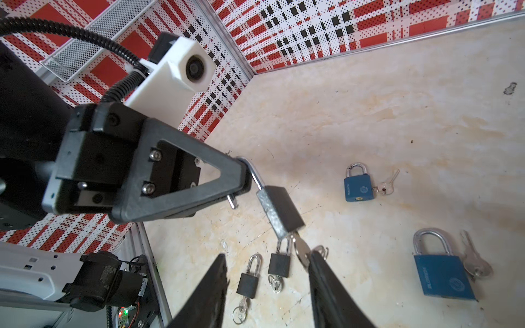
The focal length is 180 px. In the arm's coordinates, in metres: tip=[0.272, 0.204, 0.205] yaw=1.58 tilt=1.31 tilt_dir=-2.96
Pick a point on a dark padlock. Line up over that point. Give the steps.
Dark padlock: pixel (281, 211)
Going straight down, the gripper lands at: (354, 316)
Offset right in the picture ≈ 0.014 m (measured parallel to the ground, though from here the point appears left of the landing spot)
Offset up in the picture ≈ 0.021 m
Picture right, in the arm's axes = (cos(yaw), sin(yaw)) = (cos(1.58), sin(1.58)) = (-0.009, 1.000)
Picture up, in the arm's axes = (-sin(yaw), cos(yaw)) = (-1.000, -0.009)
Move = offset right · picture right + offset up · picture up = 0.014 · (-0.009, 1.000) + 0.021 · (-1.000, -0.009) = (-0.021, 0.014) m
New position = tip + move = (0.272, 0.204) + (-0.021, 0.014) = (0.251, 0.218) m
Length of the move = √((-0.021)² + 0.014²) = 0.025 m
Lined up already (within 0.02 m)? 0.025 ≥ 0.02, so no
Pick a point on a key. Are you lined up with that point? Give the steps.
Key: pixel (301, 249)
Going straight down, the gripper lands at: (354, 316)
Offset right in the picture ≈ 0.020 m (measured parallel to the ground, though from here the point appears left of the landing spot)
Offset up in the picture ≈ 0.004 m
Picture right, in the arm's axes = (cos(yaw), sin(yaw)) = (cos(1.58), sin(1.58)) = (-0.009, 1.000)
Picture up, in the arm's axes = (-sin(yaw), cos(yaw)) = (-1.000, -0.009)
Move = offset right · picture right + offset up · picture up = 0.020 · (-0.009, 1.000) + 0.004 · (-1.000, -0.009) = (-0.004, 0.020) m
New position = tip + move = (0.272, 0.204) + (-0.004, 0.020) = (0.268, 0.224) m
Length of the move = √((-0.004)² + 0.020²) = 0.02040 m
Lined up (within 0.02 m)? 0.02040 ≥ 0.02, so no
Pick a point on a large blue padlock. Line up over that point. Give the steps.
Large blue padlock: pixel (443, 279)
Going straight down, the gripper lands at: (354, 316)
Offset right in the picture ≈ 0.095 m
Offset up in the picture ≈ 0.018 m
Picture right, in the arm's axes = (cos(yaw), sin(yaw)) = (cos(1.58), sin(1.58)) = (-0.009, 1.000)
Picture up, in the arm's axes = (-sin(yaw), cos(yaw)) = (-1.000, -0.009)
Move = offset right · picture right + offset up · picture up = 0.095 · (-0.009, 1.000) + 0.018 · (-1.000, -0.009) = (-0.019, 0.095) m
New position = tip + move = (0.272, 0.204) + (-0.019, 0.095) = (0.253, 0.299) m
Length of the move = √((-0.019)² + 0.095²) = 0.097 m
Lined up already (within 0.02 m)? 0.097 ≥ 0.02, so no
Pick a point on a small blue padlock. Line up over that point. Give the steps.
Small blue padlock: pixel (358, 188)
Going straight down, the gripper lands at: (354, 316)
Offset right in the picture ≈ 0.057 m
Offset up in the picture ≈ 0.136 m
Picture right, in the arm's axes = (cos(yaw), sin(yaw)) = (cos(1.58), sin(1.58)) = (-0.009, 1.000)
Picture up, in the arm's axes = (-sin(yaw), cos(yaw)) = (-1.000, -0.009)
Move = offset right · picture right + offset up · picture up = 0.057 · (-0.009, 1.000) + 0.136 · (-1.000, -0.009) = (-0.137, 0.056) m
New position = tip + move = (0.272, 0.204) + (-0.137, 0.056) = (0.135, 0.260) m
Length of the move = √((-0.137)² + 0.056²) = 0.148 m
Lined up already (within 0.02 m)? 0.148 ≥ 0.02, so no
